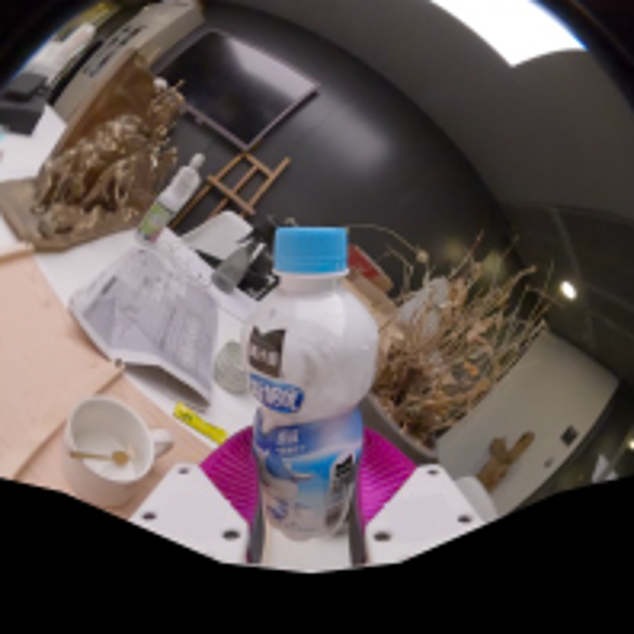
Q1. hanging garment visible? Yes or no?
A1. No

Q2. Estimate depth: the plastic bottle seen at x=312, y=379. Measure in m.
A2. 0.09 meters

